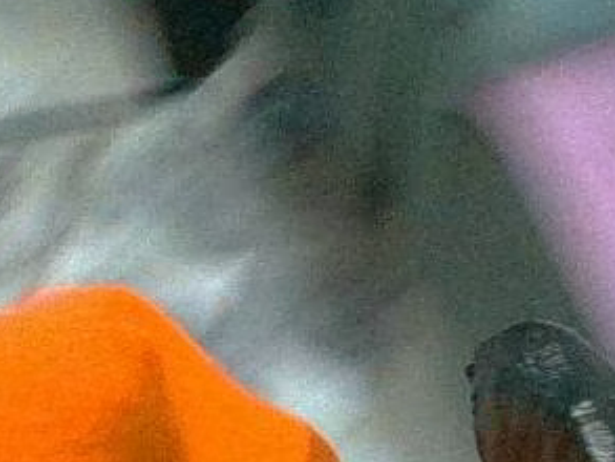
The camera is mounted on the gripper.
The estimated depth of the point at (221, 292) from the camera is 1.080 m.
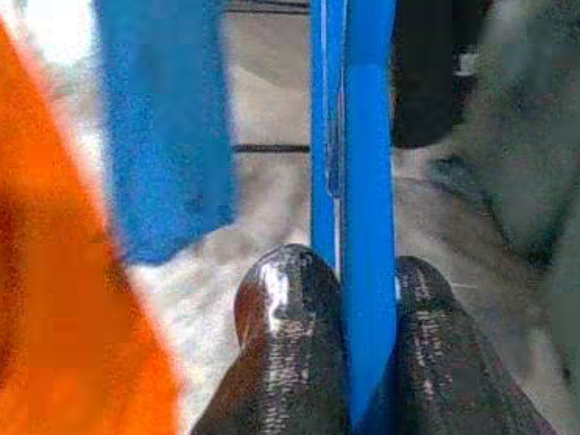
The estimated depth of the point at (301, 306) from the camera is 0.076 m.
